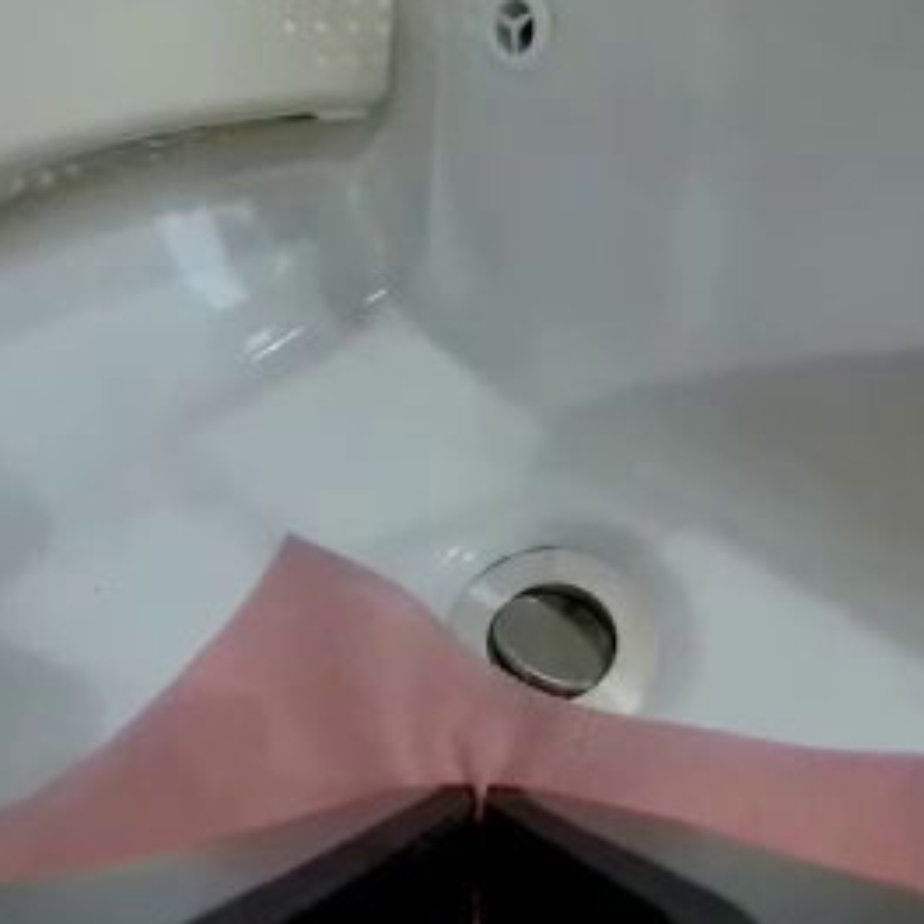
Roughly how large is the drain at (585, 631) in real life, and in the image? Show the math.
Physical span ≈ 5.5 cm
Endpoints: (482, 580), (654, 666)
Span in the image = √((654 - 482)² + (666 - 580)²) = 192 px
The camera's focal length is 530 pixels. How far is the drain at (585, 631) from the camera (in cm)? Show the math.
Depth = focal length × physical span / span in the image = 530 × 5.5 / 192 = 15.2 cm
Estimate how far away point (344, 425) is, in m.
0.193
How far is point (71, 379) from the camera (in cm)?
16.5
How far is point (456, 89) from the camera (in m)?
0.150
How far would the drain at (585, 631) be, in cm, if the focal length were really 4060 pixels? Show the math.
Depth = focal length × physical span / span in the image = 4060 × 5.5 / 192 = 116.3 cm
